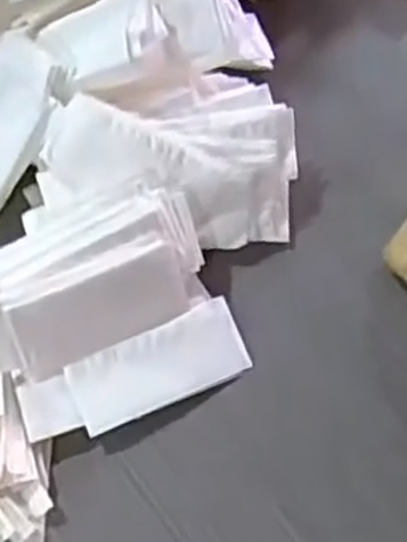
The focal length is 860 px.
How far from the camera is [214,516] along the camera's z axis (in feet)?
1.51

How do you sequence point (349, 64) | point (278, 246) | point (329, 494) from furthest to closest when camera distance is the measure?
point (349, 64) → point (278, 246) → point (329, 494)

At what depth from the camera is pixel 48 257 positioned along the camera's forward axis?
0.47m

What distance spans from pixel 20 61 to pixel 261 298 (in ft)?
0.66

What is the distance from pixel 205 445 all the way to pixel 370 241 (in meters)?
0.16

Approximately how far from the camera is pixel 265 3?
0.61 m

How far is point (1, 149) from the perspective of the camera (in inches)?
20.40

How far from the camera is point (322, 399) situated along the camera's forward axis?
483mm

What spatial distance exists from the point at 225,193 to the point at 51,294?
11.9cm

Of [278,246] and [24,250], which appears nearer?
[24,250]

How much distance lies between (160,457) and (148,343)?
0.204 feet

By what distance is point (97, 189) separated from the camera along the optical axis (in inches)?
19.70

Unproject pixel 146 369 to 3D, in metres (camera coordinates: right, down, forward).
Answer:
(-0.031, 0.055, 0.482)

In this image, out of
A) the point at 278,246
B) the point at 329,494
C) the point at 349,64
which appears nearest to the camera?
the point at 329,494

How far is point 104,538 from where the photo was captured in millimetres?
458

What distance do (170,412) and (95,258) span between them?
0.10m

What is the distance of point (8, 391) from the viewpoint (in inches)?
18.52

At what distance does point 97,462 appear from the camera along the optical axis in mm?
475

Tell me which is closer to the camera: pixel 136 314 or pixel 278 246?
pixel 136 314

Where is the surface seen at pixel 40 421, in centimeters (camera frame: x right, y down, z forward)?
(-8.7, 8.0, 46.9)

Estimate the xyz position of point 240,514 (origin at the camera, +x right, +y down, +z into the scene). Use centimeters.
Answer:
(1.9, 12.8, 46.0)

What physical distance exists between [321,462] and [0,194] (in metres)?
0.24

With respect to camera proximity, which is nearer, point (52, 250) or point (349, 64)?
point (52, 250)
